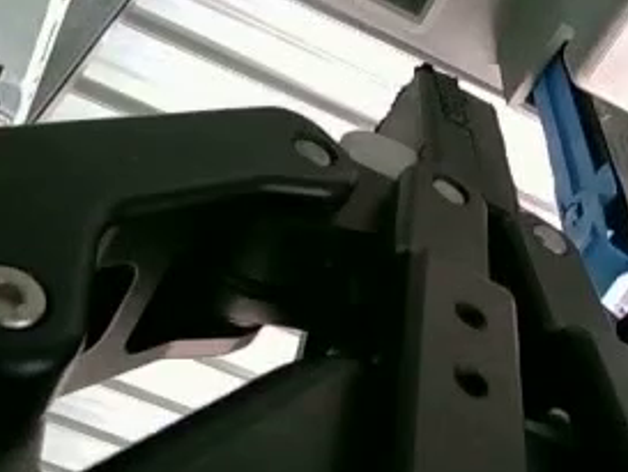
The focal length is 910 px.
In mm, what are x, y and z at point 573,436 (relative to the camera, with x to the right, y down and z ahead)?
(27, 21, 94)

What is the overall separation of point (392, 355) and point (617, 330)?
0.137 ft

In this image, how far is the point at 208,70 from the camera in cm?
37.9

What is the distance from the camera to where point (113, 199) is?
9.2 centimetres

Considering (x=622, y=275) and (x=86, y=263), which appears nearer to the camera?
(x=86, y=263)

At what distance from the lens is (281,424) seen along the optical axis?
0.081 m

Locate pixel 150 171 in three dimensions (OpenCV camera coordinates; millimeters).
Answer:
(-17, -7, 98)

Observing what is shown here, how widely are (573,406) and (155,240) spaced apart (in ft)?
0.157

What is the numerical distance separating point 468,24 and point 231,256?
267mm

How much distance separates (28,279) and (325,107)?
1.023 feet

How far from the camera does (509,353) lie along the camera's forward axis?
9.0cm

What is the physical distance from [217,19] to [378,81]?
0.230ft

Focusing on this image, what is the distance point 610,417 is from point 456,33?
0.285 metres

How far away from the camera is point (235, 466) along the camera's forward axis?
0.075 meters

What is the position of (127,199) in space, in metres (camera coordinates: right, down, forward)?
(-0.018, -0.004, 0.093)

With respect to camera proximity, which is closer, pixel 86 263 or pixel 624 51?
pixel 86 263

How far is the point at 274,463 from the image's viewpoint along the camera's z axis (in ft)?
0.251

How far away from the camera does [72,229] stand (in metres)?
0.086

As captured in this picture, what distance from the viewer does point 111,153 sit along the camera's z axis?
0.322 feet

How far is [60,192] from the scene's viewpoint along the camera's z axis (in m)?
0.090
